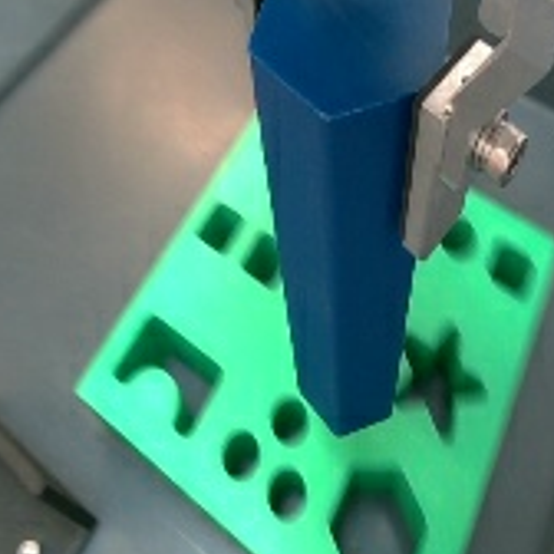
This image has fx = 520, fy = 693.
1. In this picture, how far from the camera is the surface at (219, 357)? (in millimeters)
Approx. 322 mm.
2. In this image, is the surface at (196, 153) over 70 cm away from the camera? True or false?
False.
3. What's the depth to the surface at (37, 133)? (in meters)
Approx. 0.480 m.
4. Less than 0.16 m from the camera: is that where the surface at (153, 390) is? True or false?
False.
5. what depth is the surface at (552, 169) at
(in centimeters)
Approx. 41.3 cm.
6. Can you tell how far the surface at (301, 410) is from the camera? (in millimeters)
Approx. 315 mm.
